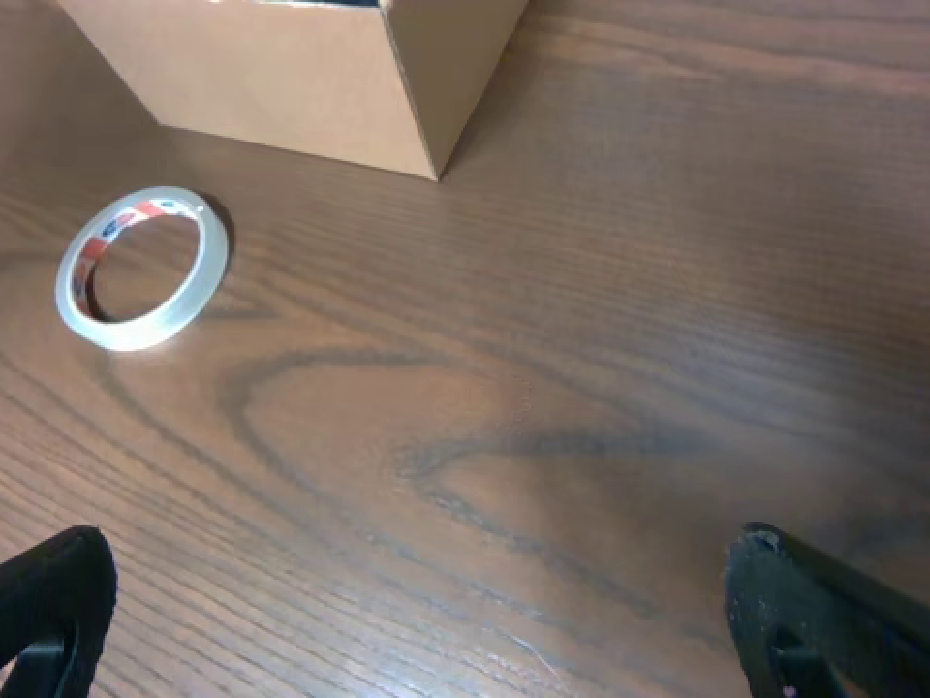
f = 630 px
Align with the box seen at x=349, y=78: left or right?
left

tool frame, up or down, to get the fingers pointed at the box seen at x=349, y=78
up

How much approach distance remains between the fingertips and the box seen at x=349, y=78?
around 0.225 m

